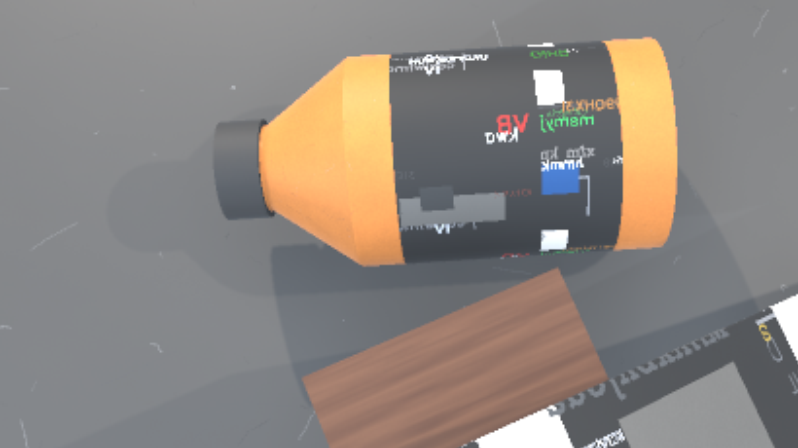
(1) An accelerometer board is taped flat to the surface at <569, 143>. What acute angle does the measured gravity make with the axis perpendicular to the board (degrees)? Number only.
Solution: 13
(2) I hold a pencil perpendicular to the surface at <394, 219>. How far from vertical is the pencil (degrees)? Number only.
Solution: 47
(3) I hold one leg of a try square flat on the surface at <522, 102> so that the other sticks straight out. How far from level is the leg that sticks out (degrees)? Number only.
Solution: 80
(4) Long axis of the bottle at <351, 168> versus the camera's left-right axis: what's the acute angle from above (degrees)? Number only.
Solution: 3
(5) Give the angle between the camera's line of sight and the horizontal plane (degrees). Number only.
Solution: 77
